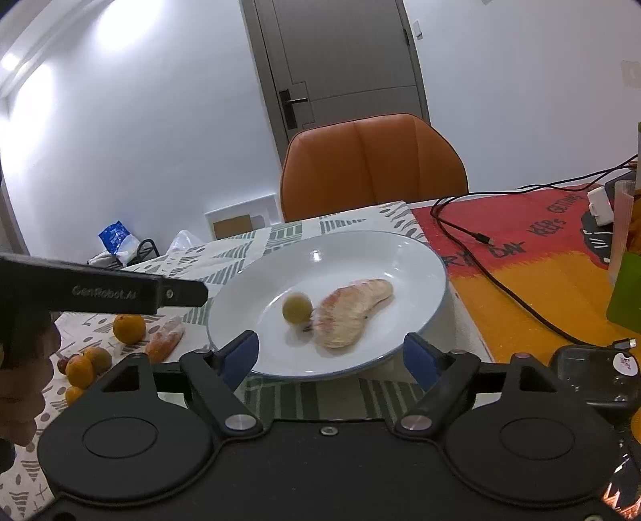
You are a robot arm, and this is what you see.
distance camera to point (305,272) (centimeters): 32.0
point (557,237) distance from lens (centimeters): 30.1
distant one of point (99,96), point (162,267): point (99,96)
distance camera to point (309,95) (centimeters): 143.1
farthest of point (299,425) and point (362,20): point (362,20)
